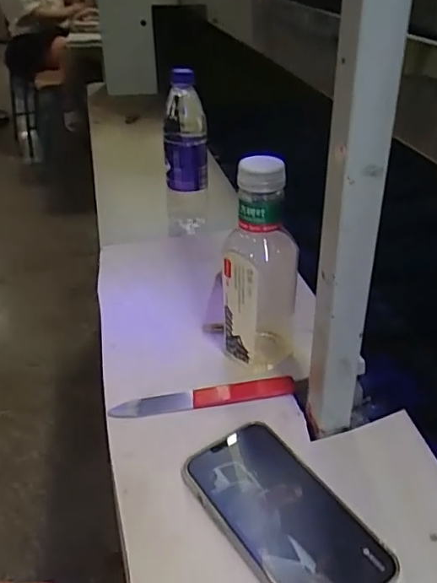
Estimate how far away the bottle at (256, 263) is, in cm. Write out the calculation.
Edges: (260, 154), (260, 369)
Physical size across the line of sight ≈ 20.1 cm
Size in pixels = 369 − 154 = 215 px
Focal length ≈ 550 px
Distance from the camera = focal length × physical size / size in pixels = 550 × 20.1 / 215 = 51.4 cm
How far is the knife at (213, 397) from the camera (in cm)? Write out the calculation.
Edges: (107, 413), (293, 383)
Physical size across the line of sight ≈ 17.4 cm
Size in pixels = √((293 − 107)² + (413 − 383)²) = 188 px
Distance from the camera = focal length × physical size / size in pixels = 550 × 17.4 / 188 = 50.9 cm
